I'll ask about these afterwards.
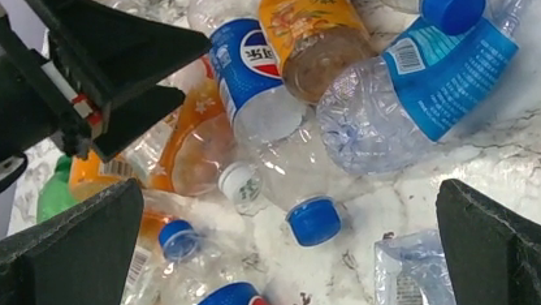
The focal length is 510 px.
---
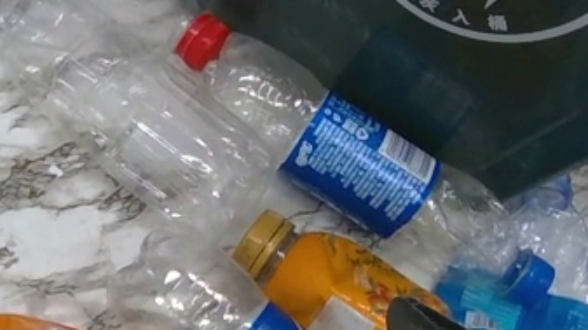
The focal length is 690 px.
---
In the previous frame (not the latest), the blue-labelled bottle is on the right.
